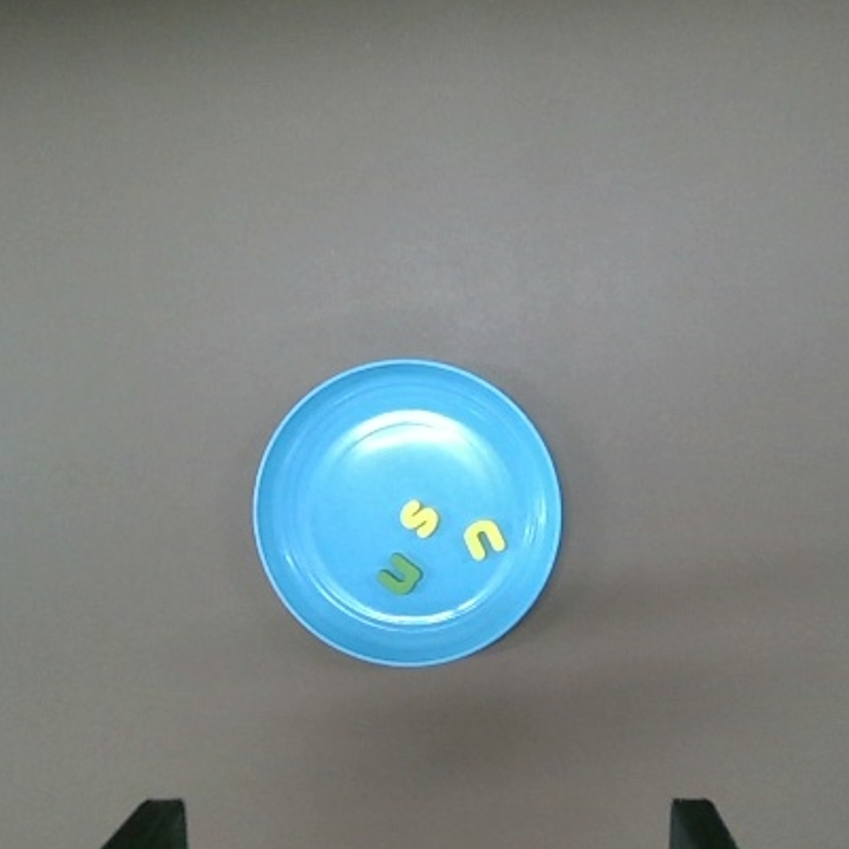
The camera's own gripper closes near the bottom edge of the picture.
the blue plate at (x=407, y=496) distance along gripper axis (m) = 0.384
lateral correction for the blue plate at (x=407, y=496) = left
